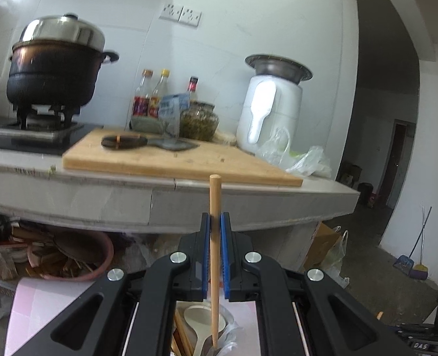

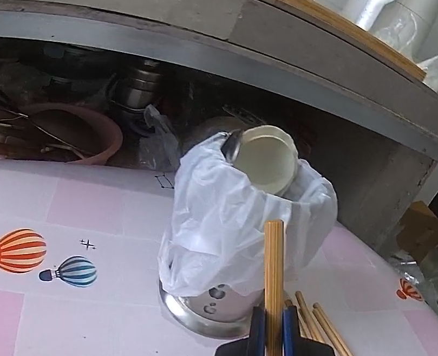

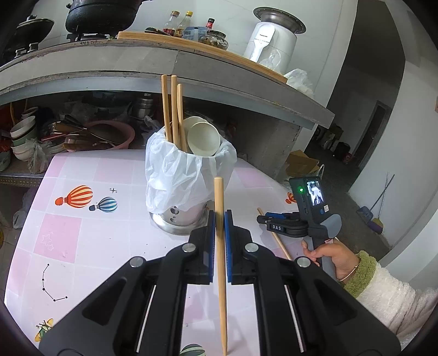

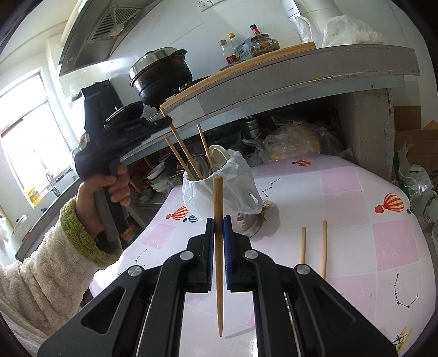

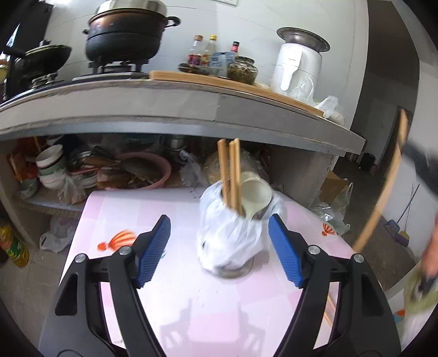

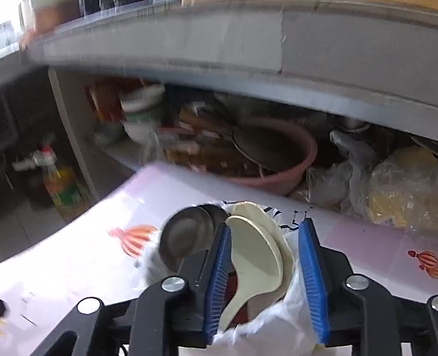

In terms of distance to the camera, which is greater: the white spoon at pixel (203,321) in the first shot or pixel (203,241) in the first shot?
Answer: The white spoon at pixel (203,321) in the first shot
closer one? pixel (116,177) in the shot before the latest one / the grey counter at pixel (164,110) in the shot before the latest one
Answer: The grey counter at pixel (164,110) in the shot before the latest one
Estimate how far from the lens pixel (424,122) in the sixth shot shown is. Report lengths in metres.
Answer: 0.195 m
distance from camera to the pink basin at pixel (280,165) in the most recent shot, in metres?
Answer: 0.561 m
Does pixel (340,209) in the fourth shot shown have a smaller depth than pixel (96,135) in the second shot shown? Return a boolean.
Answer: True
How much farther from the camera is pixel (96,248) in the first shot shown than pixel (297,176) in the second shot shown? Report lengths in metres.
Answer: 0.197 m
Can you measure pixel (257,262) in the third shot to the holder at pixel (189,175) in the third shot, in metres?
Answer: 0.155 m
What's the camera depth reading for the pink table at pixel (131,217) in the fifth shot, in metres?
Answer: 0.351 m
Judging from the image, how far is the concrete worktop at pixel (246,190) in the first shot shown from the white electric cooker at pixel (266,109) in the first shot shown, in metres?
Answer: 0.398 m
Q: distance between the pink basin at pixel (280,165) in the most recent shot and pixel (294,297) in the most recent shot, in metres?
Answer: 0.438 m
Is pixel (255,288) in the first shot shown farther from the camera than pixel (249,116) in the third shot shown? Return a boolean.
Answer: False
